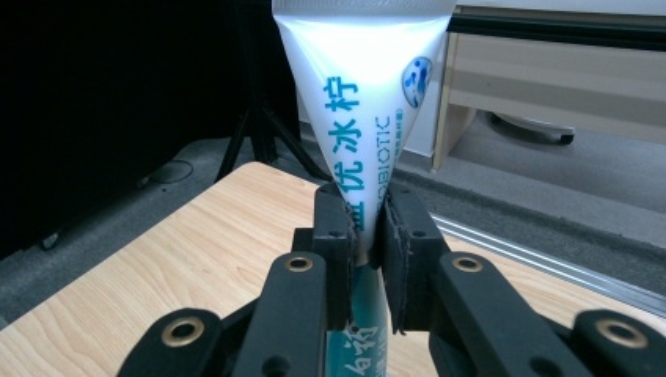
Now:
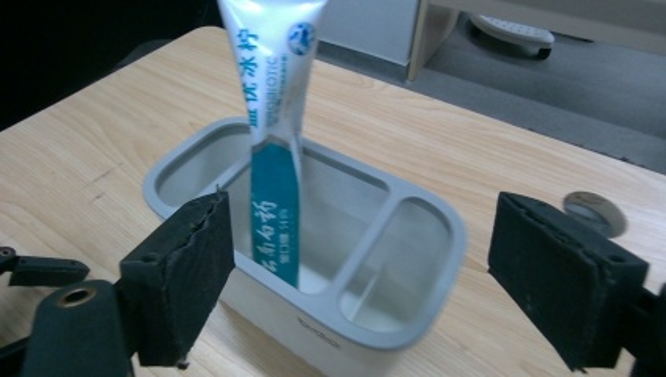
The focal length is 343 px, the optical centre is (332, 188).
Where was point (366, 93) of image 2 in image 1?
hidden
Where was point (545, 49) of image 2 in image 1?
[568, 135]
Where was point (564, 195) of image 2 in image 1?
hidden
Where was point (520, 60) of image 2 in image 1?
[544, 146]
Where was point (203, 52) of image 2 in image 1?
[249, 190]
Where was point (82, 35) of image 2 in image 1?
[140, 141]
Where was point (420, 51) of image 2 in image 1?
[443, 143]
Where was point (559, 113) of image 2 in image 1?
[591, 200]
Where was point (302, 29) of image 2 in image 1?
moved
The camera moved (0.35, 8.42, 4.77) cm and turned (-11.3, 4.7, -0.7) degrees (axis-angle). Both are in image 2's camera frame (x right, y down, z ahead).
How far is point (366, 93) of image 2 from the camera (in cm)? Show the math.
Match in image 1: hidden, so can't triangulate
Depth by eye: about 40.9 cm
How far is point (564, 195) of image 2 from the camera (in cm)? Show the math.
Match in image 1: hidden, so can't triangulate
Depth by eye: about 30.6 cm
